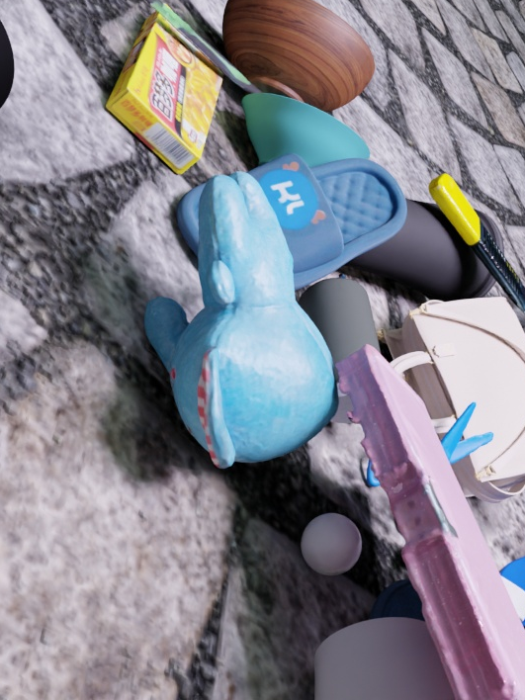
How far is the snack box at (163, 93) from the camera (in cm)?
72.0
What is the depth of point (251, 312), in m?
0.504
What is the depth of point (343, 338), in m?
0.678
